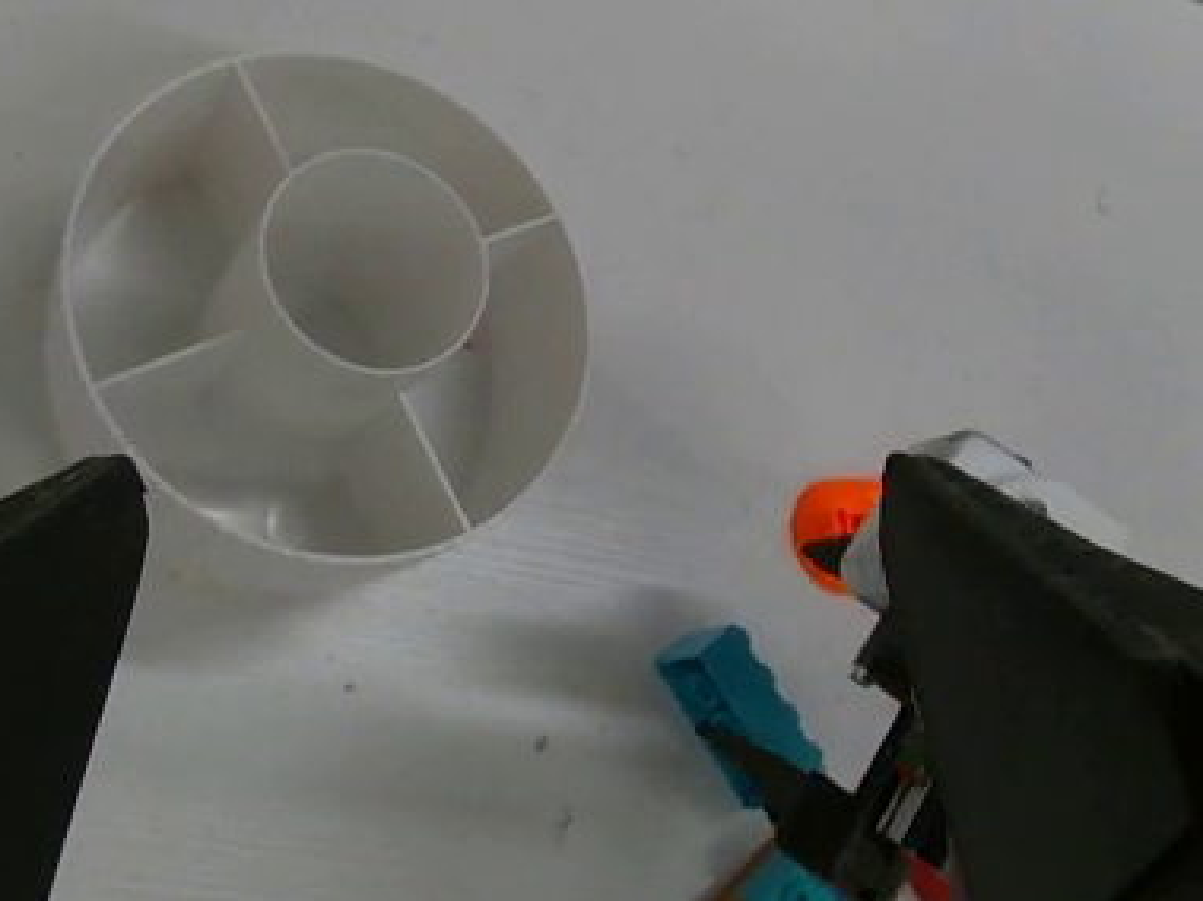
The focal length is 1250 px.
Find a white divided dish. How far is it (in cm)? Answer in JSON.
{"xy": [322, 296], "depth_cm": 38.0}
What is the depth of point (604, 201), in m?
0.511
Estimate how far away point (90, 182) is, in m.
0.320
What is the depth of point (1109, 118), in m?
0.685
